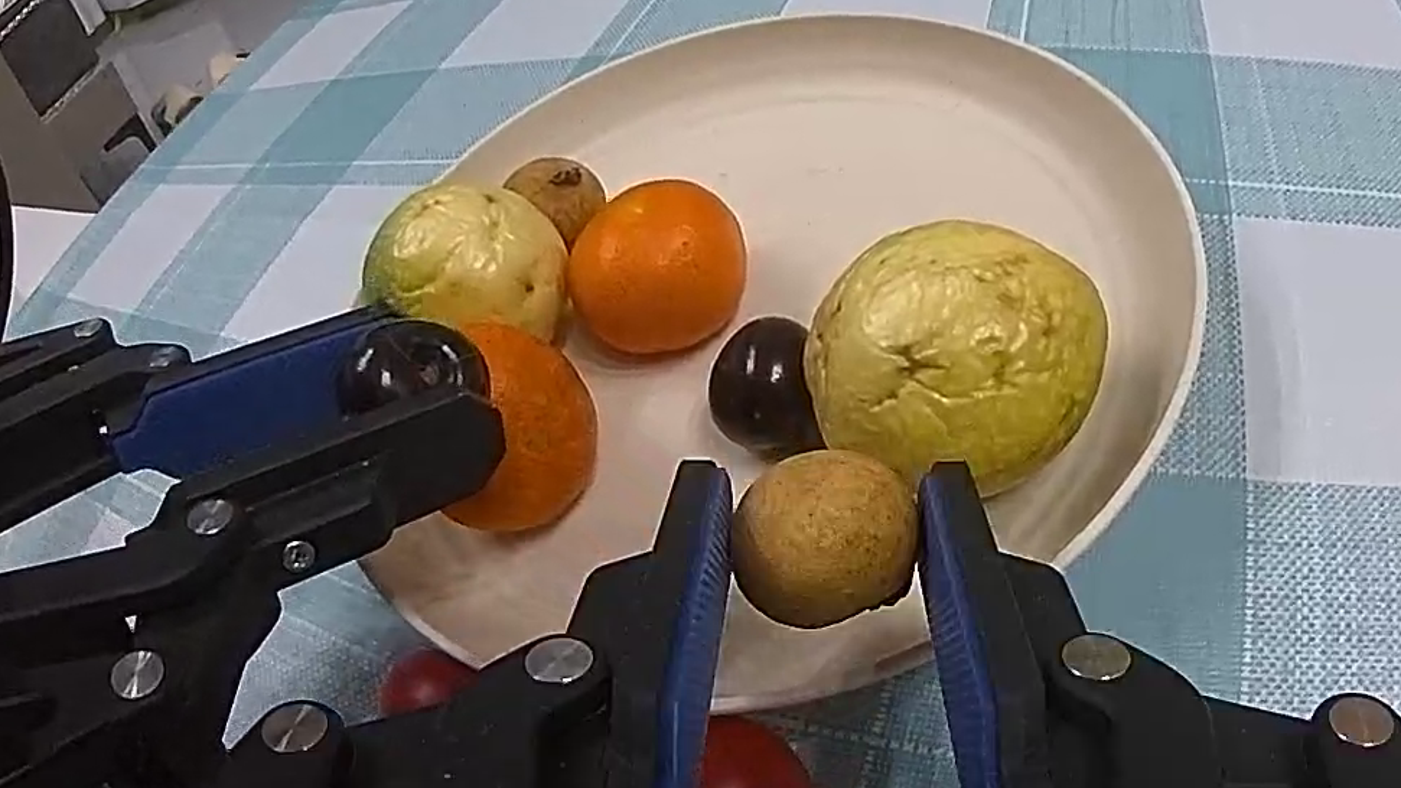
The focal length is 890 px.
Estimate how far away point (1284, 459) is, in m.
0.15
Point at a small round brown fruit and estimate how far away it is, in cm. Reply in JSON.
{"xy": [823, 531], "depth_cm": 10.9}
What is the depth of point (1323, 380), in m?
0.16
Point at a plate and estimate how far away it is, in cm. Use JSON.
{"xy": [831, 129], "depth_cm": 24.5}
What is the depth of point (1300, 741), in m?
0.07
